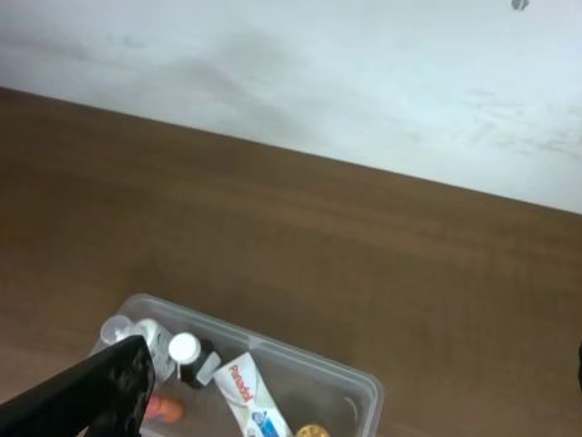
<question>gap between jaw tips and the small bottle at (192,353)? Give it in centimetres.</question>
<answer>From the fingertips, the distance to the small bottle at (192,353) comes to 40.7 cm.</answer>
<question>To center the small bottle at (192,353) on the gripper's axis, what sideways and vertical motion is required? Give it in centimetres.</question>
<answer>Aligning the claw with the small bottle at (192,353) in the gripper's frame takes 17.3 cm left and 25.6 cm down.</answer>
